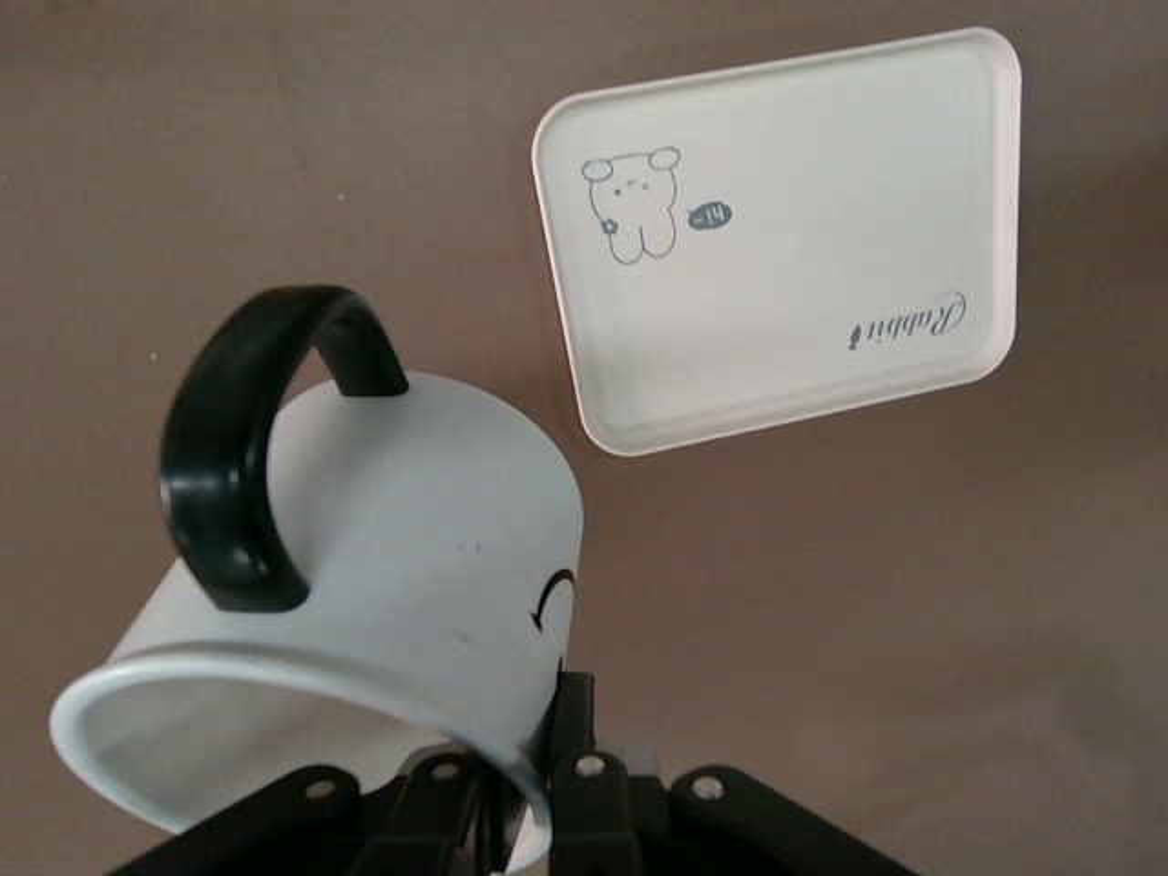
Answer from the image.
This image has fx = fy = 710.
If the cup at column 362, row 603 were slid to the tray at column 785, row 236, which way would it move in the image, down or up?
up

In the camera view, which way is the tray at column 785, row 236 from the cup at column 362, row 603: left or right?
right

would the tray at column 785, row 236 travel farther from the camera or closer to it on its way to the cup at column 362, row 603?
closer

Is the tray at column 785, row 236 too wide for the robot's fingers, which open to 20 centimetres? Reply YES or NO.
YES.

